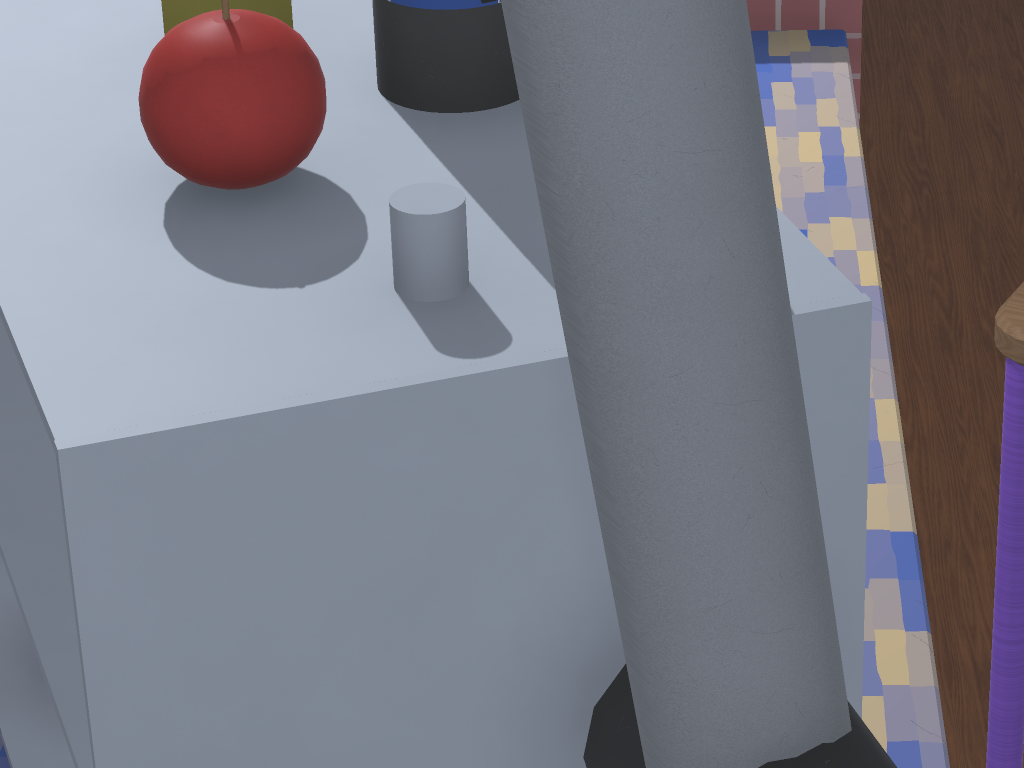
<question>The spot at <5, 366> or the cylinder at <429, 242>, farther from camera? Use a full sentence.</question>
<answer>Comparing how far the spot at <5, 366> and the cylinder at <429, 242> are from the camera, the farther is the spot at <5, 366>.</answer>
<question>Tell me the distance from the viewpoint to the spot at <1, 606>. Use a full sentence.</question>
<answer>The distance between the lens and the spot at <1, 606> is 136.1 cm.</answer>
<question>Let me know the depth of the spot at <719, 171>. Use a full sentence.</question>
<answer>The range from the camera to the spot at <719, 171> is 80.8 cm.</answer>
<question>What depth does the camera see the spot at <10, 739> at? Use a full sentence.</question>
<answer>Along the camera's viewing axis, the spot at <10, 739> is 126.9 cm out.</answer>
